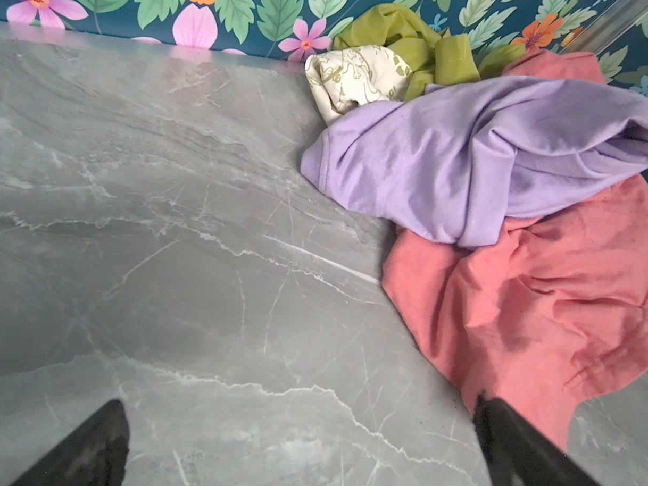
Which thirds line would the lilac cloth at [472, 156] have to cross the centre of the frame to reach: right or left?
left

To tow the lilac cloth at [472, 156] further from the centre of the photo, which side of it should the rope be tied to, right or left?
right

